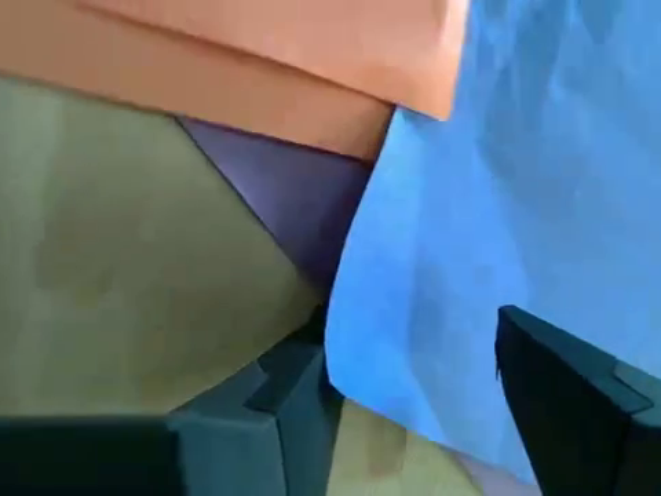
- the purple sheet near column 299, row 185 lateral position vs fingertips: 1.1 in to the left
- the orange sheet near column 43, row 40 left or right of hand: left
